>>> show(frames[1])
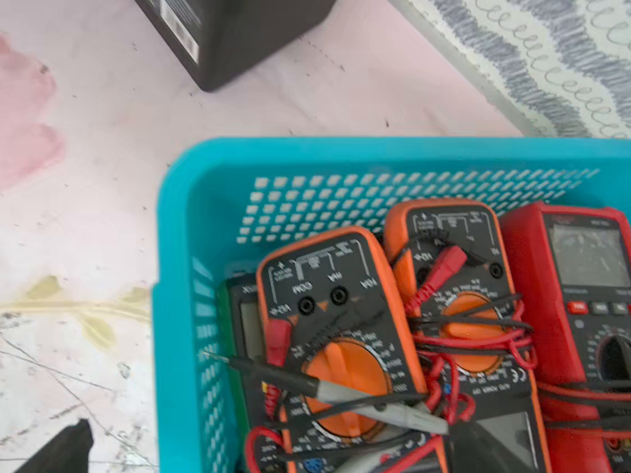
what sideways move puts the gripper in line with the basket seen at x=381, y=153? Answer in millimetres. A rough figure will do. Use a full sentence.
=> The off-center distance of the basket seen at x=381, y=153 from the gripper centerline is 60mm right.
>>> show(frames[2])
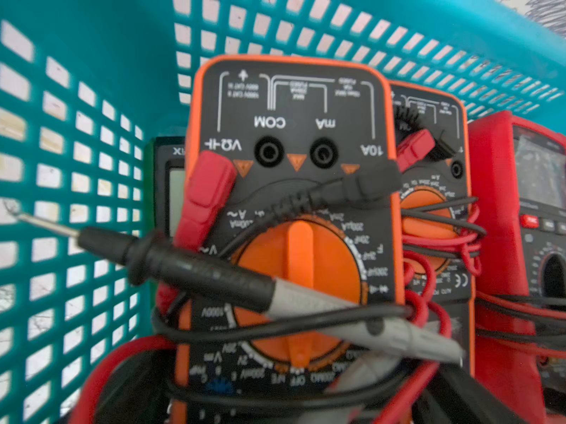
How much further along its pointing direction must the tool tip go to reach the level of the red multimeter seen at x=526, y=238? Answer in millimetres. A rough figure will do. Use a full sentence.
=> The remaining forward travel before the fingers are even with the red multimeter seen at x=526, y=238 is 50mm.
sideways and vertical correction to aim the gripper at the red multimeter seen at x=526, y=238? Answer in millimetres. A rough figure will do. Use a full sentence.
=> Centering the claw on the red multimeter seen at x=526, y=238 means moving it 135mm right and 11mm up.
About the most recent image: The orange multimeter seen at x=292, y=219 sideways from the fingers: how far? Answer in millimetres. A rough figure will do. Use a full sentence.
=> Seen from the wrist camera, the orange multimeter seen at x=292, y=219 is offset from the fingertips by 1mm right.
